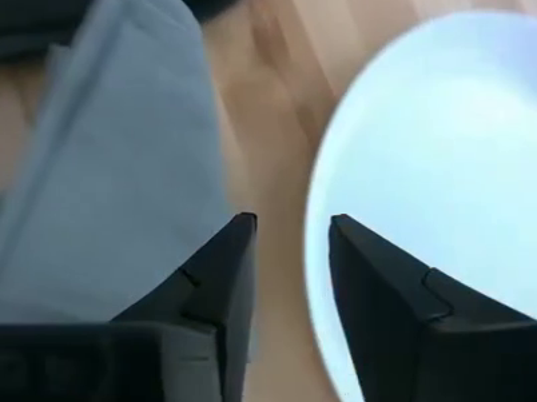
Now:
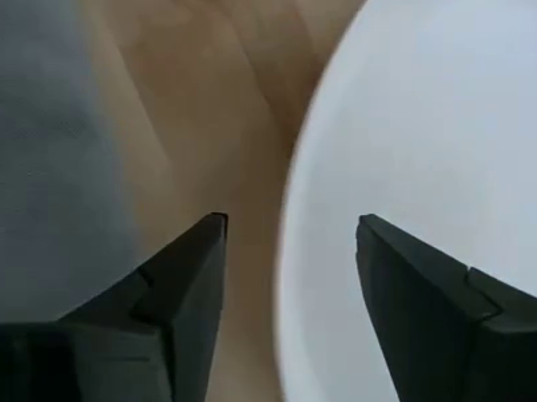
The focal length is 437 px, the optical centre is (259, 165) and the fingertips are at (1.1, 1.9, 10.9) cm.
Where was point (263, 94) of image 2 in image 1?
[303, 129]
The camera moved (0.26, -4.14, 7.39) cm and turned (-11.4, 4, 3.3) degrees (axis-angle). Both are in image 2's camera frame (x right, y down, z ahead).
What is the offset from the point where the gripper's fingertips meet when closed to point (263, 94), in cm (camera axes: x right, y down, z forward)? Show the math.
Same point in image 1: (303, 129)
Lens distortion: small
Without the rotation = (303, 129) rotated by (11.4, -4, -3.3) degrees = (269, 37)
Shift in y = 37 − 94 = -57 px
Pixels from centre = 37 − 165 = -128 px
Depth = (focal length × move down − pixels from centre × move ahead) ÷ shift = (437 × (-4.14) − (-128) × 7.39) ÷ (-57) = (-1809.18 − (-945.92)) ÷ (-57) = -863.26 ÷ (-57) = 15.1 cm
Right of the camera = (x − centre x) × depth ÷ focal length = (263 − 259) × 15.1 ÷ 437 = 0.1 cm
Down from the camera = (y − centre y) × depth ÷ focal length = (94 − 165) × 15.1 ÷ 437 = -2.5 cm
Offset = (right, down, depth) − fingertips = (0.1, -2.5, 15.1) − (1.1, 1.9, 10.9) = (-1.0, -4.4, 4.2) cm
Would the fingertips close on that exact spot? no
